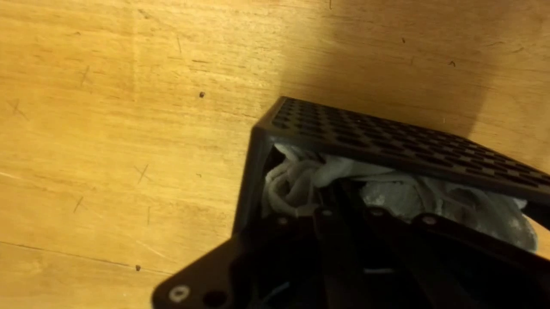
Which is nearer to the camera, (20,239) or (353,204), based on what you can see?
(353,204)

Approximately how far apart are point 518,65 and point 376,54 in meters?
0.097

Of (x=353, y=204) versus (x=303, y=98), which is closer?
(x=353, y=204)

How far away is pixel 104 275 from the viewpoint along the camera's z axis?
29.2 centimetres

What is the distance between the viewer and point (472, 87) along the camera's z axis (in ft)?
0.733

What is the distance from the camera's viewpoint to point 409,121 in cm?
23.3

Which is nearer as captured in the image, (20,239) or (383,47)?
(383,47)

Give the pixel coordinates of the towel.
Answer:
[397,197]

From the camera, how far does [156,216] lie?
27.1cm

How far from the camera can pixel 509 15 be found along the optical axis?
0.686ft

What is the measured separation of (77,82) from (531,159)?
348mm

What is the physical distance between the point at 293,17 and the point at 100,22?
140 mm

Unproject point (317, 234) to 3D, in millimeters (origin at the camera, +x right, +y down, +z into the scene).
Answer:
(14, 26, 106)

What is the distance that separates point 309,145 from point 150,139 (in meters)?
0.178

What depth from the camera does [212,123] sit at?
244 mm

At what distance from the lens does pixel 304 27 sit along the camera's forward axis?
0.220 meters

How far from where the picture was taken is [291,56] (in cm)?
22.6

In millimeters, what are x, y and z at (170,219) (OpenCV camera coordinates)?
(-91, 54, 270)
